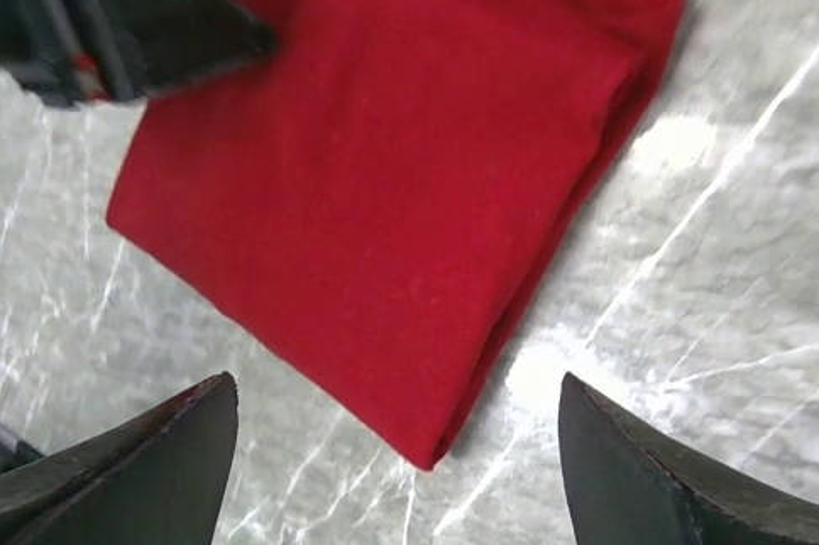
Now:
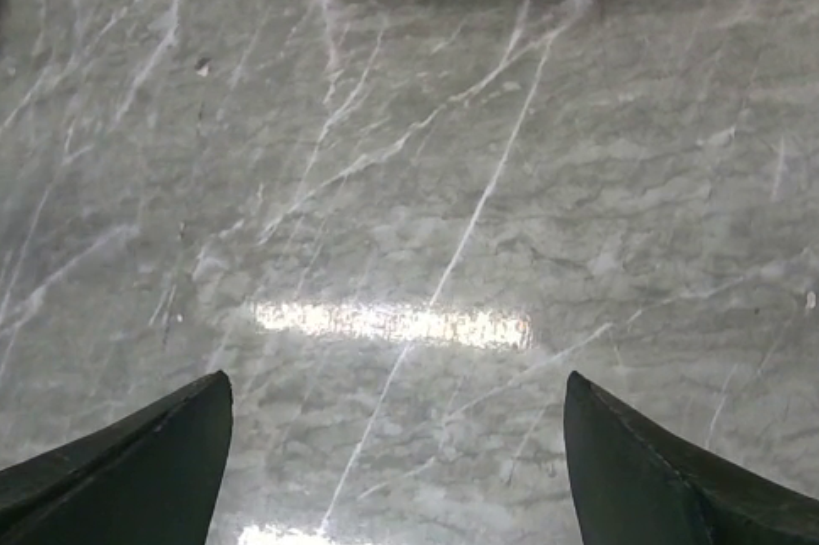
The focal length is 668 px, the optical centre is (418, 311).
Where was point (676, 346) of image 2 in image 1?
out of view
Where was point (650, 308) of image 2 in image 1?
out of view
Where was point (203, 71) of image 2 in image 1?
out of view
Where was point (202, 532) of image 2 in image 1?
on the gripper
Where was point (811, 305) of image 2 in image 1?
out of view
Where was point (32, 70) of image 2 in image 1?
out of view
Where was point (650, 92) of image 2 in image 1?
out of view
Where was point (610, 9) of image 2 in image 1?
out of view
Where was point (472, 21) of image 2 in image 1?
out of view
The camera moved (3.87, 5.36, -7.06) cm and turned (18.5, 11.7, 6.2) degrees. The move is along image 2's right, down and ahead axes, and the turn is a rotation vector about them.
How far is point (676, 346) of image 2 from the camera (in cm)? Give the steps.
In image 1: out of view, so can't triangulate
Depth: about 29.7 cm
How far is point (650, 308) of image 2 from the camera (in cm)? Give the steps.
In image 1: out of view, so can't triangulate
Depth: about 30.3 cm
